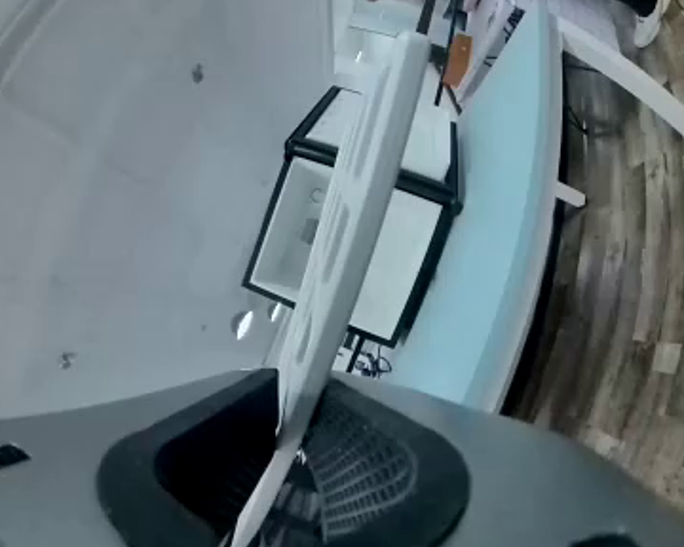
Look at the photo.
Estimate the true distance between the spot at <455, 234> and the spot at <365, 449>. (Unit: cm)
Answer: 70.5 centimeters
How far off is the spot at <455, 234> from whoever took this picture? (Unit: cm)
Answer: 71.3 centimeters
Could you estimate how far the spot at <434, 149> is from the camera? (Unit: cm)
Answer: 67.1 centimeters
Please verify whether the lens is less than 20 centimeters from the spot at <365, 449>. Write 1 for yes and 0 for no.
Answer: 1
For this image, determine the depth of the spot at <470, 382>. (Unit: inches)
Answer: 16.1 inches
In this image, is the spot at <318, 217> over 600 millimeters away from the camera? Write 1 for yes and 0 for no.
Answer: 1
